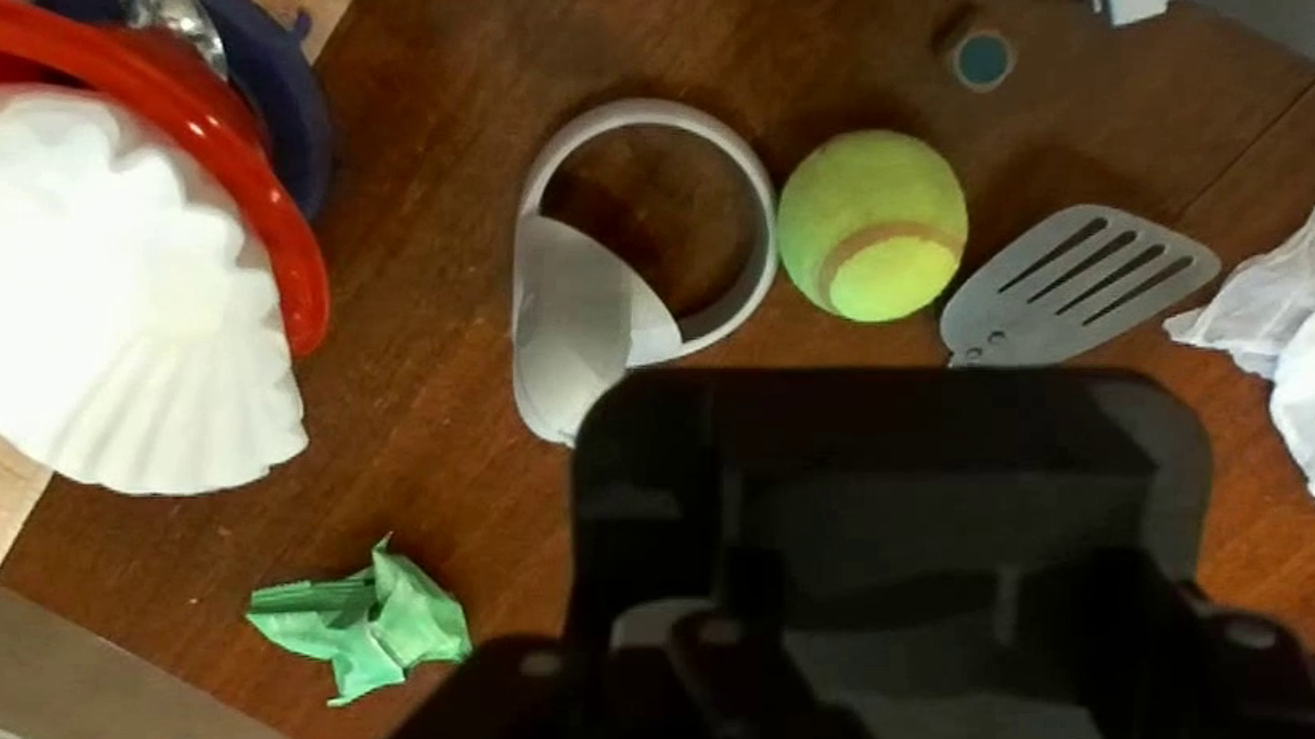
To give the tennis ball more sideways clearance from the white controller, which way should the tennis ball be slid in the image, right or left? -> right
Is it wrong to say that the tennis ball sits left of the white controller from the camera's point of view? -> yes
